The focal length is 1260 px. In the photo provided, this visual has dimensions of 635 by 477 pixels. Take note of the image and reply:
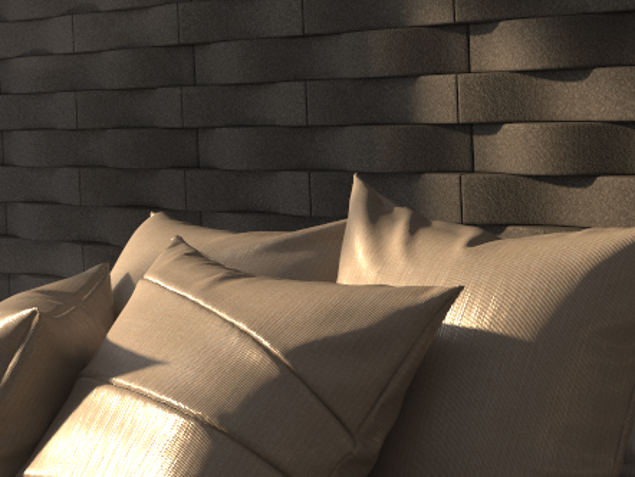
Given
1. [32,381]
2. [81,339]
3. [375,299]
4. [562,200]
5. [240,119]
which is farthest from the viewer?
[240,119]

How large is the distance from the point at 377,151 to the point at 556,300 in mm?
967

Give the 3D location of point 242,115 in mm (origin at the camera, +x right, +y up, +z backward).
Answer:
(-175, 286, -2926)

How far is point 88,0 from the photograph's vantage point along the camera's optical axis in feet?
10.7

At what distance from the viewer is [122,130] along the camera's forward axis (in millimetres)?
3154

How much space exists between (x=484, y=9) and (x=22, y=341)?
1.14 meters

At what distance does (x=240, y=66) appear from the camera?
2.86 meters

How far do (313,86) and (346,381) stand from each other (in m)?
1.20

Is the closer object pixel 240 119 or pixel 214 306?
pixel 214 306

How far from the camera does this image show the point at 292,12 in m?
2.74

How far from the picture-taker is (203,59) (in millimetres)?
2994

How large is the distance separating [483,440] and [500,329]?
149mm

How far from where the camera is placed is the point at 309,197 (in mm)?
2769

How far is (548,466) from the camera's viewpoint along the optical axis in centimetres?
166

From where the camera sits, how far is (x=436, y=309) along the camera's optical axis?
1661mm

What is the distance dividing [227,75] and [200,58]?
14 cm

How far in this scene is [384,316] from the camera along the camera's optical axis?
166 centimetres

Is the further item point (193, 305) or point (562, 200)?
point (562, 200)

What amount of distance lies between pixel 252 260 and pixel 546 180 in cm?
62

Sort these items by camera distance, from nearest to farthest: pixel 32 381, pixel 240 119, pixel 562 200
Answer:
pixel 32 381 < pixel 562 200 < pixel 240 119

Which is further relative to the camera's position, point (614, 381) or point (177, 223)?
point (177, 223)

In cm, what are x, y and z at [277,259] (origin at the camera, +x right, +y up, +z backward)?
(-7, -3, -214)

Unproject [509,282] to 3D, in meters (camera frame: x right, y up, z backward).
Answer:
(0.26, -0.06, -1.75)
